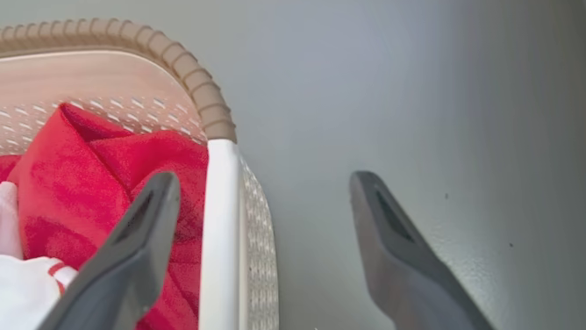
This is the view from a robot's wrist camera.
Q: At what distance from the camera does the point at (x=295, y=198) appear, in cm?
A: Around 27.3 cm.
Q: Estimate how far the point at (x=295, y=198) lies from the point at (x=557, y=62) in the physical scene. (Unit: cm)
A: About 17.5 cm apart.
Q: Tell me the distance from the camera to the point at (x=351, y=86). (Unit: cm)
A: It's roughly 29.1 cm from the lens.
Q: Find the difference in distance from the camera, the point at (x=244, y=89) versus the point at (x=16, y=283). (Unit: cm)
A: That's about 11.6 cm.
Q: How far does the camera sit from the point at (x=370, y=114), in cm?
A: It's roughly 28.3 cm from the lens.
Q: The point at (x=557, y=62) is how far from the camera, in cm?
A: Roughly 26.5 cm from the viewpoint.
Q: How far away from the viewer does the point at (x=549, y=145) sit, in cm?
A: Close to 25.3 cm.
